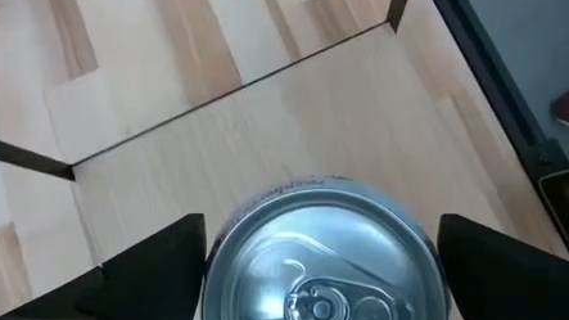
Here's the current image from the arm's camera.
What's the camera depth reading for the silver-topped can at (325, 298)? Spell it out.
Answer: ten centimetres
